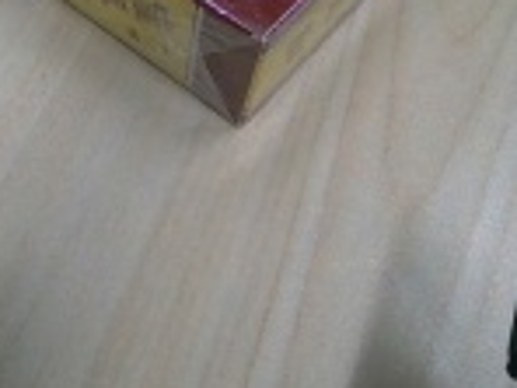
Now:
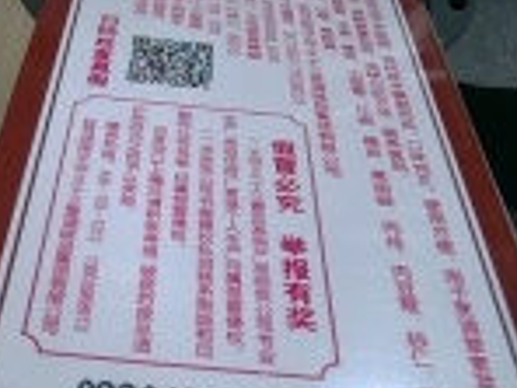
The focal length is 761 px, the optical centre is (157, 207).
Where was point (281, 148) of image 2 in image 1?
moved
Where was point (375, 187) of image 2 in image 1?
moved
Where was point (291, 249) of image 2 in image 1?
moved
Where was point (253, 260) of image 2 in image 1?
moved
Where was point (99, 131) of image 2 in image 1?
out of view
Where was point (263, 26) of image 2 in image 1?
out of view
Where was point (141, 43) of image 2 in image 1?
out of view
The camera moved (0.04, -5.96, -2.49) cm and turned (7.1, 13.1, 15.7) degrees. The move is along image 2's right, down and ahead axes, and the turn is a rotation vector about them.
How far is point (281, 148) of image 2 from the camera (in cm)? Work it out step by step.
Same point in image 1: it moved, so can't triangulate
Depth ~ 8.7 cm
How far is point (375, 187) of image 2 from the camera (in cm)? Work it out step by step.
Same point in image 1: it moved, so can't triangulate
Depth ~ 8.3 cm
